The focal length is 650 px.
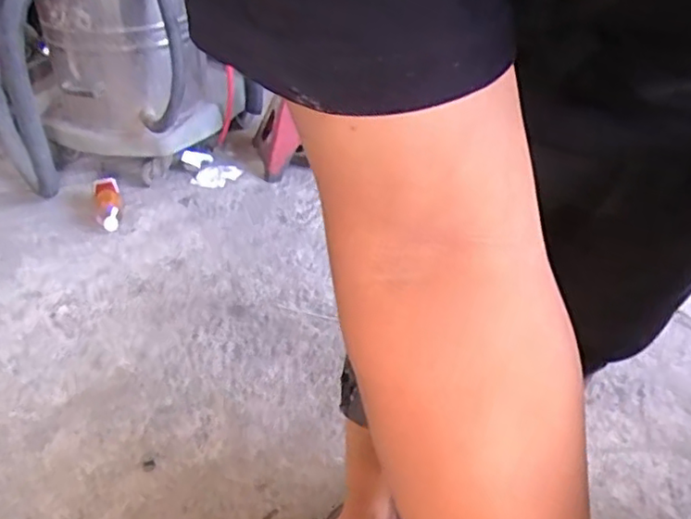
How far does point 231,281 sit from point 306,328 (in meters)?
0.23

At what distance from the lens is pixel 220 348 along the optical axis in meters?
1.29

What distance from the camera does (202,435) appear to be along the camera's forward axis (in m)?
1.14

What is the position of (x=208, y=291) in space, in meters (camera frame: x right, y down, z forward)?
(-0.299, 0.070, 1.420)

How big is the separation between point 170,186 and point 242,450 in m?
0.90

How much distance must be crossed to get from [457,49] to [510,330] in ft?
0.36

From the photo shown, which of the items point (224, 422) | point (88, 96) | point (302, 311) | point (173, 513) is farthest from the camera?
point (88, 96)

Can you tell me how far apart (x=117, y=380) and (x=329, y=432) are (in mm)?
420

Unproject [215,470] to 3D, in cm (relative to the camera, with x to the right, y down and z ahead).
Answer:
(-21.5, 34.8, 107.2)

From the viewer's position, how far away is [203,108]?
1863 millimetres

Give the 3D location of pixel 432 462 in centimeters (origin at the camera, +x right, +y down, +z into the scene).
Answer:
(3.3, 7.7, 24.8)

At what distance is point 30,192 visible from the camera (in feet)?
5.76

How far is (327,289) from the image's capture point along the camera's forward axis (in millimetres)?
1467

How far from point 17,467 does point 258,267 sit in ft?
2.11

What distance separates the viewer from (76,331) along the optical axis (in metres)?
1.34

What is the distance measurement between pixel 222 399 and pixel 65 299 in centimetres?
50.6

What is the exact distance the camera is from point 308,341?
1305 mm

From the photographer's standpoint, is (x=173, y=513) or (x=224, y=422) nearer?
(x=173, y=513)

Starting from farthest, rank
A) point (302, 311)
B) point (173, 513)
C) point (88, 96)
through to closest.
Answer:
1. point (88, 96)
2. point (302, 311)
3. point (173, 513)

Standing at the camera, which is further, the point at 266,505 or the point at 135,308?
the point at 135,308

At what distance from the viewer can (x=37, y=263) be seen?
1515 millimetres

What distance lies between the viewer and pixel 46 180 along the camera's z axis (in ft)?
5.40
